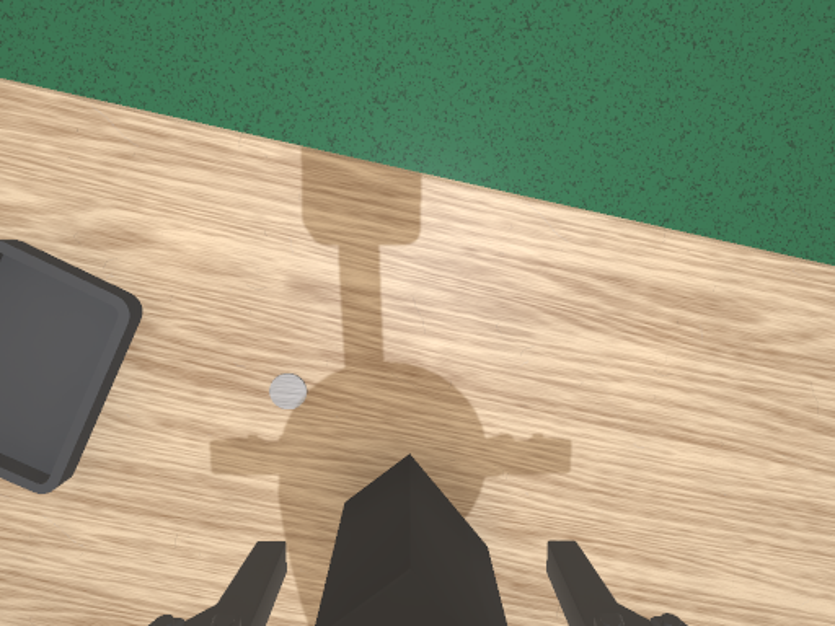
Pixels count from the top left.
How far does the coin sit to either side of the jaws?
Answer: Left: 6.5cm
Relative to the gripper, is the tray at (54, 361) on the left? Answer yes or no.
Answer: Yes
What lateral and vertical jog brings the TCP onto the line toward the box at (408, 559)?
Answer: Left: 0.3cm and down: 0.9cm
